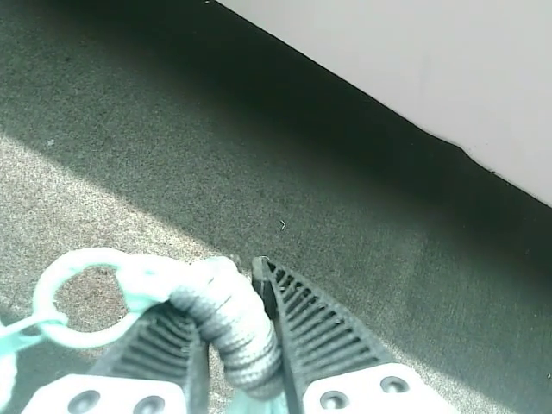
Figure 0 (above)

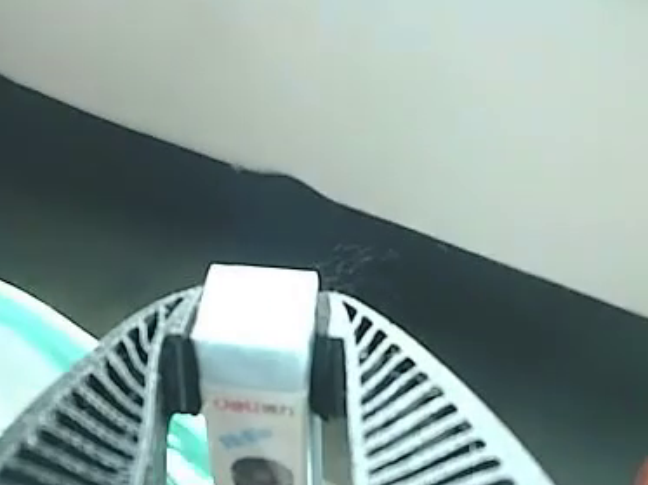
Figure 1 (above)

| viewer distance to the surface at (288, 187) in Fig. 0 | 33 centimetres. |
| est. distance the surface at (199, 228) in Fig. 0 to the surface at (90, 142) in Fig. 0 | 11 centimetres. |
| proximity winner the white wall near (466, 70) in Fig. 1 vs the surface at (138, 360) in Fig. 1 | The surface at (138, 360) in Fig. 1. |
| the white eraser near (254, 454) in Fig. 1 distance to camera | 13 centimetres. |
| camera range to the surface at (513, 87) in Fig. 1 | 48 centimetres. |
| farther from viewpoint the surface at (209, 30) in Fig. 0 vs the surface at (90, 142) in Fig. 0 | The surface at (209, 30) in Fig. 0. |
